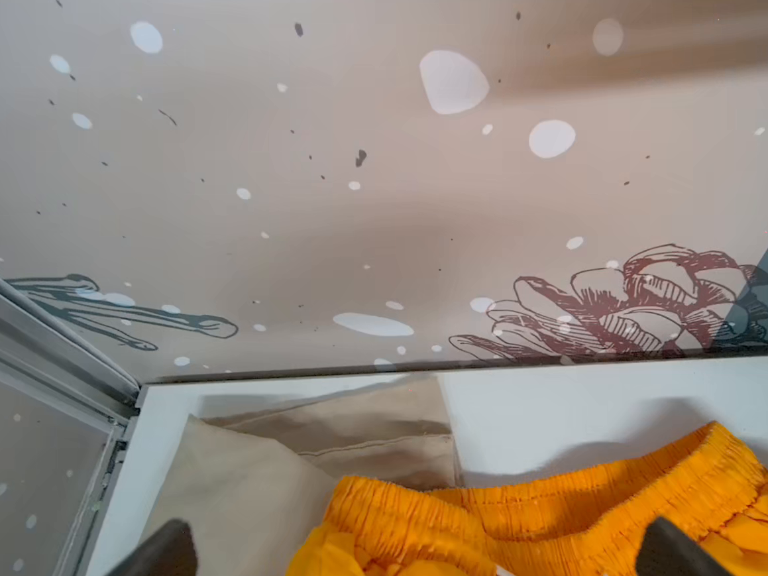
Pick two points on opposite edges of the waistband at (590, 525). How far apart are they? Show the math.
Actual size ≈ 24.0 cm
Endpoints: (375, 558), (752, 502)
Size in pixels = √((752 - 375)² + (558 - 502)²) = 381 px
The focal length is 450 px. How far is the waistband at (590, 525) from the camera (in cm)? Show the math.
Depth = focal length · actual size / size in pixels = 450 · 24.0 / 381 = 28.3 cm
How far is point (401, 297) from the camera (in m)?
0.340
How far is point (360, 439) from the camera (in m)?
0.355
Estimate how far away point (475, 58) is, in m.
0.202
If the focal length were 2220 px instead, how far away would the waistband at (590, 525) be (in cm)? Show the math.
Depth = focal length · actual size / size in pixels = 2220 · 24.0 / 381 = 139.8 cm
